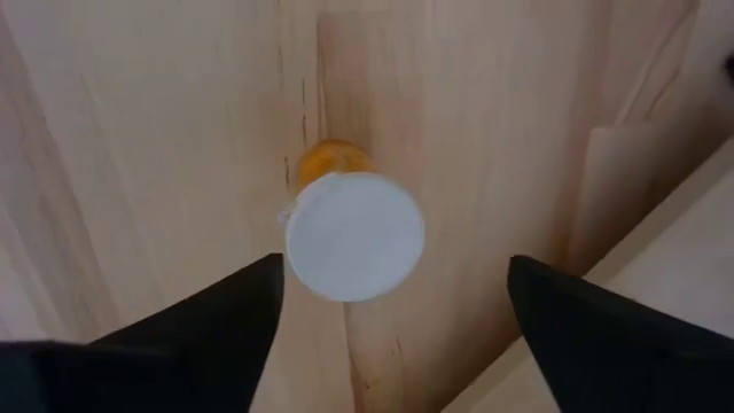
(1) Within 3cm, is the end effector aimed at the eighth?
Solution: yes
